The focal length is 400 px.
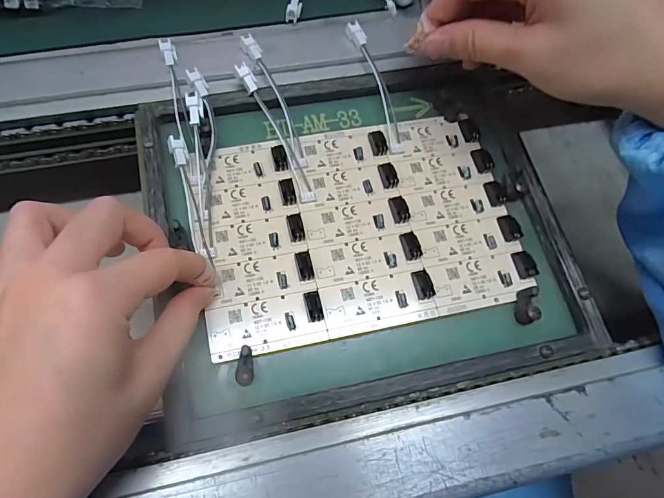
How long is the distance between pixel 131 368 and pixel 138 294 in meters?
0.029

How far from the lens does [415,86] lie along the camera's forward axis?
294mm

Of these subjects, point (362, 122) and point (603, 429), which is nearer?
point (603, 429)

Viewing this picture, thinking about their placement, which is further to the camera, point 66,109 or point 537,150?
point 537,150

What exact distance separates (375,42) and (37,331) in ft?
0.914

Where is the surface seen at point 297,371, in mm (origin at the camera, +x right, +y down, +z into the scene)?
(-19, 67, 219)

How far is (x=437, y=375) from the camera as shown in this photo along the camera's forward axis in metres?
0.223

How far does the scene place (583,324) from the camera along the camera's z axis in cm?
24.7

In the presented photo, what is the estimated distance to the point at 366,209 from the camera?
25.6 centimetres

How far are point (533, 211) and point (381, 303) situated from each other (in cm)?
11.6

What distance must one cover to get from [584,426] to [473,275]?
9.3 centimetres

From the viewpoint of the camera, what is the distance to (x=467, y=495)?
0.205m

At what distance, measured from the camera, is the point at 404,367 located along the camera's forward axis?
0.231 meters

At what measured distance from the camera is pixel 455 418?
8.49 inches

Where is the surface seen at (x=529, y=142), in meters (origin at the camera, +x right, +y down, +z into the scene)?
(0.200, -0.109, 0.439)

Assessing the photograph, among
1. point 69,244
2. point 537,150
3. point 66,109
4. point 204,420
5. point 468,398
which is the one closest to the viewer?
point 69,244

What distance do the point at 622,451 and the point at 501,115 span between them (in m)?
0.206

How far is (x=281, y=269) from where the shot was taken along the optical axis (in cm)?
23.4

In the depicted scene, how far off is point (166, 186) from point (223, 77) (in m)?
0.086

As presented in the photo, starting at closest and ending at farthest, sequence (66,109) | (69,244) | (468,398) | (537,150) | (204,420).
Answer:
1. (69,244)
2. (204,420)
3. (468,398)
4. (66,109)
5. (537,150)

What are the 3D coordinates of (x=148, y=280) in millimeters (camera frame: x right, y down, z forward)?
(-76, 13, 160)

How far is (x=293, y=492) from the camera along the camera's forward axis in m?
0.190

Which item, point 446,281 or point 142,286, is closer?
point 142,286
